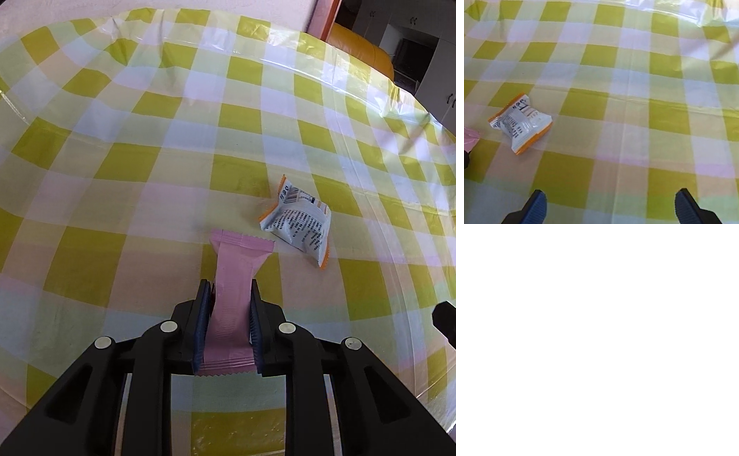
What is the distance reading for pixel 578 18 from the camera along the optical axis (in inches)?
14.77

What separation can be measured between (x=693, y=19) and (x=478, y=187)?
1.559 feet

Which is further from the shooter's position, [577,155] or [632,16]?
[632,16]

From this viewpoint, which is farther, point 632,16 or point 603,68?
point 632,16

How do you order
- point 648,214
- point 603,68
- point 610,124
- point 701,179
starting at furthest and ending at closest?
point 603,68 → point 610,124 → point 701,179 → point 648,214

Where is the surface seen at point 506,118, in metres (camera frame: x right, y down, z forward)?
(-0.106, 0.005, 0.207)

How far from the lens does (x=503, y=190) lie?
17.3 centimetres

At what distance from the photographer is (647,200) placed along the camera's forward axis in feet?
0.573

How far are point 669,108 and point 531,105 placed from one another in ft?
0.618

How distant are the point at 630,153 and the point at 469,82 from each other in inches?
11.52

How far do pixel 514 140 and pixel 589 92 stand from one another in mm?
127

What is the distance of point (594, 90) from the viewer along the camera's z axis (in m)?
0.285

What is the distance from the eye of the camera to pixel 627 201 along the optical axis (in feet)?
0.567

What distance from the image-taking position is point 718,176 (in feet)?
0.632

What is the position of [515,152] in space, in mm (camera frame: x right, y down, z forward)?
(-91, 40, 195)

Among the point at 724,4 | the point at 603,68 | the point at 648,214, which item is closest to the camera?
the point at 648,214

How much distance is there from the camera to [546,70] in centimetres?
31.5

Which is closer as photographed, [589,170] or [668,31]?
[589,170]

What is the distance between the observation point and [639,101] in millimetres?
272

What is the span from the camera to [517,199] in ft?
0.550

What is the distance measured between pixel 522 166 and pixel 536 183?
1.01 inches

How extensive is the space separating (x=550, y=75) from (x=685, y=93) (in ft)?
0.685

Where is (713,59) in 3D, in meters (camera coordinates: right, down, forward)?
(0.203, -0.104, 0.323)
